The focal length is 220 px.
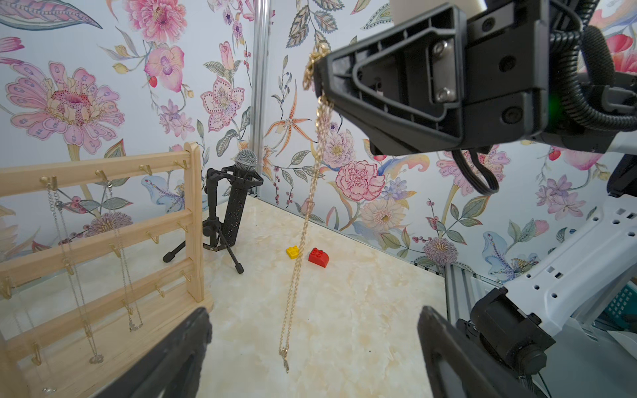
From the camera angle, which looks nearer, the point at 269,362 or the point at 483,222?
the point at 269,362

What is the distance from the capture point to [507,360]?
31.0 cm

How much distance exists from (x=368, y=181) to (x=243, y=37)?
0.572 meters

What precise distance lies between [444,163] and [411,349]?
433 mm

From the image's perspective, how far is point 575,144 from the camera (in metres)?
0.166

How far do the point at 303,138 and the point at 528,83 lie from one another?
71.3cm

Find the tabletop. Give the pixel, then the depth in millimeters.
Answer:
(345, 309), 464 millimeters

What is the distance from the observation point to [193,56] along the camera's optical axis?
574mm

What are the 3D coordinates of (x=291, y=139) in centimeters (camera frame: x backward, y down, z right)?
(-80.4, -18.4, -8.6)

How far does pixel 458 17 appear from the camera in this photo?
0.100 meters

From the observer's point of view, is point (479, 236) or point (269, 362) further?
point (479, 236)

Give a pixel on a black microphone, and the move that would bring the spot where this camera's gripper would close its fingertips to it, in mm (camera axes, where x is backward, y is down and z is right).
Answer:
[237, 203], offset (-446, -29, -188)

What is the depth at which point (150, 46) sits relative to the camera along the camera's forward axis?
0.485m

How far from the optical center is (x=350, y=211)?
77.2 centimetres

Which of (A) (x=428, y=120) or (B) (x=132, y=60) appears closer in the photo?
(A) (x=428, y=120)

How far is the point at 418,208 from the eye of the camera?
667mm

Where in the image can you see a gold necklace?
(303, 238)

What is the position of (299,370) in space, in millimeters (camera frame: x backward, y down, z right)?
(-350, 261, -25)

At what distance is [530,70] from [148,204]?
71.4 centimetres

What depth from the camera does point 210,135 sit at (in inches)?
27.09
